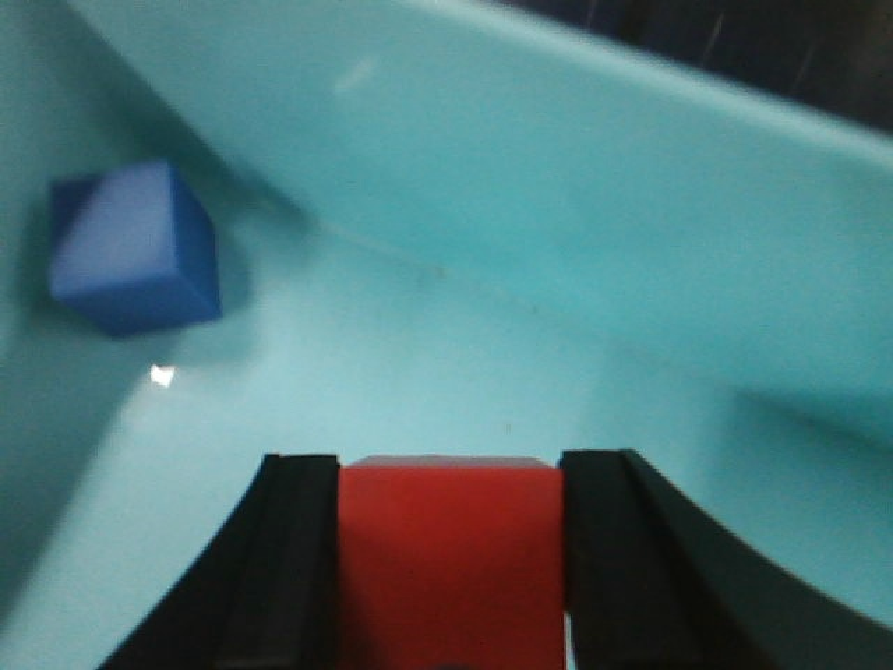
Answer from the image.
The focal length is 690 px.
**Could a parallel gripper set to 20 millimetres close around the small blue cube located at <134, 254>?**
No.

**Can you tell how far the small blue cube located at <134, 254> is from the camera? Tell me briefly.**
In camera coordinates, the small blue cube located at <134, 254> has a depth of 194 millimetres.

